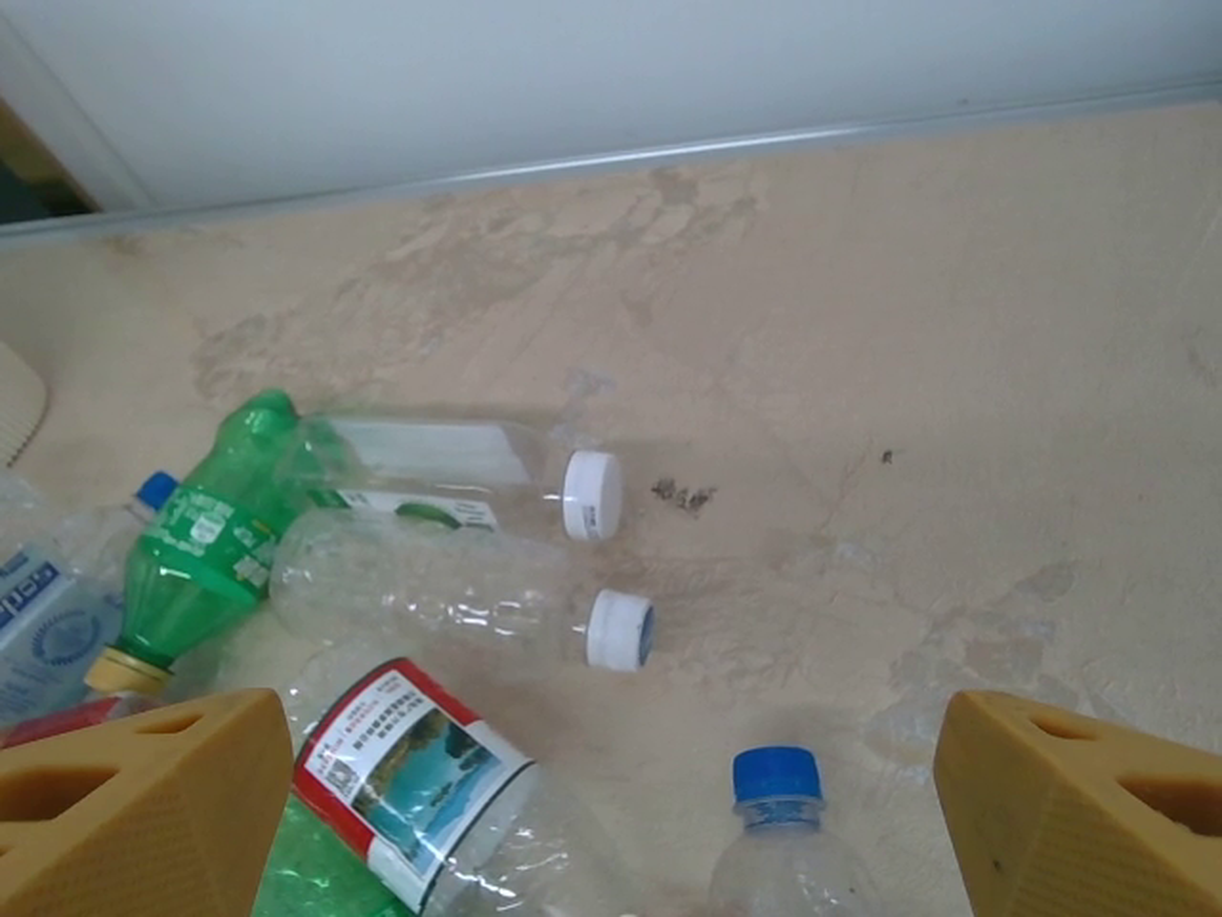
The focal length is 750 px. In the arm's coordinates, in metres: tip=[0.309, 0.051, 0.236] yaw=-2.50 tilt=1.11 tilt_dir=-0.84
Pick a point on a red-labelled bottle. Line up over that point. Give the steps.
Red-labelled bottle: at (411, 765)
Going straight down, the gripper lands at: (723, 902)
Gap right in the picture ~ -0.099 m
Gap up in the picture ~ 0.038 m
Picture right, in the arm's axes = (cos(yaw), sin(yaw)) = (cos(-2.50), sin(-2.50)) = (-0.801, -0.598)
Picture up, in the arm's axes = (-sin(yaw), cos(yaw)) = (0.598, -0.801)
Move = gap right * picture right + gap up * picture up = -0.099 * (-0.801, -0.598) + 0.038 * (0.598, -0.801) = (0.102, 0.029) m
New position = tip + move = (0.309, 0.051) + (0.102, 0.029) = (0.411, 0.080) m
Length of the move = sqrt(0.102**2 + 0.029**2) = 0.106 m
Already lined up (within 0.02 m)? 0.106 >= 0.02, so no
